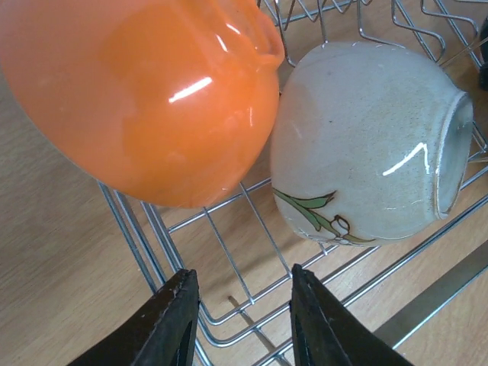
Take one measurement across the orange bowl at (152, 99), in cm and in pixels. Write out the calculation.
True size ≈ 9.1 cm
Opposite edges: (20, 104), (277, 104)
Size in pixels = 277 - 20 = 257 px
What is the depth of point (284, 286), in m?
0.218
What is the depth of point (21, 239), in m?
0.185
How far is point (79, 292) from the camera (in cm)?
18.6
